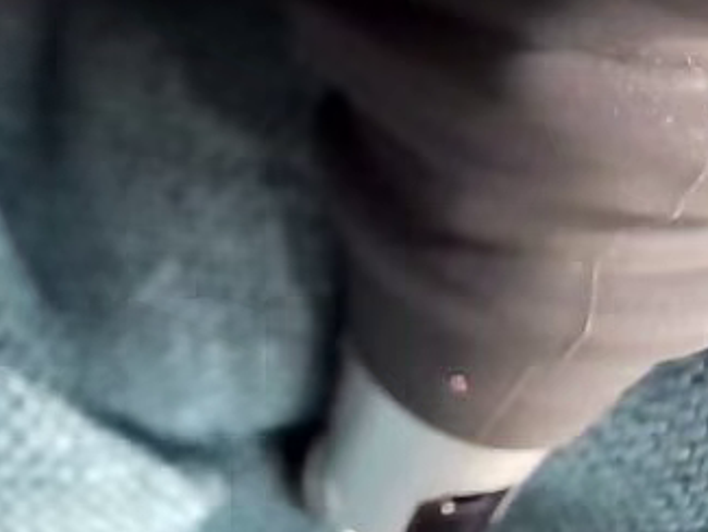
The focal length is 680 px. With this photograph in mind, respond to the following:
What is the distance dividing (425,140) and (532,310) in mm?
20

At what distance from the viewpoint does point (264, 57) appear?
0.265 ft

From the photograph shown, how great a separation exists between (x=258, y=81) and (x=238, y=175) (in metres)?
0.01

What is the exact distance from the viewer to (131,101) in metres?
0.08

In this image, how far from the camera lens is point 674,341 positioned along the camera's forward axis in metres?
0.07

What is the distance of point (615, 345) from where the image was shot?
0.236 feet

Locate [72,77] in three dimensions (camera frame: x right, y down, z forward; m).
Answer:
(-0.033, -0.022, 0.079)

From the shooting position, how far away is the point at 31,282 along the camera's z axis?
0.262 ft

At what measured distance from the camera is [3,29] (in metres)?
0.08

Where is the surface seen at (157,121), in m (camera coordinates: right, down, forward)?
(-0.024, -0.017, 0.081)

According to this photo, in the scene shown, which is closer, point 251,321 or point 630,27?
point 630,27

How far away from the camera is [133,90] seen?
8.0cm

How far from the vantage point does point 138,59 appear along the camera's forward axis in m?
0.08

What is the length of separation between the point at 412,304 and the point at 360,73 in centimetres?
2.4

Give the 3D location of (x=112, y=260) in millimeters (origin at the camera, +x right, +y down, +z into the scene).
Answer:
(-30, -1, 82)

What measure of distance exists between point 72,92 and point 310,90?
0.092 ft

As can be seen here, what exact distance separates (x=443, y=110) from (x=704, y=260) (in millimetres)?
31

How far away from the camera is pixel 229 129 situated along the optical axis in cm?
8.2
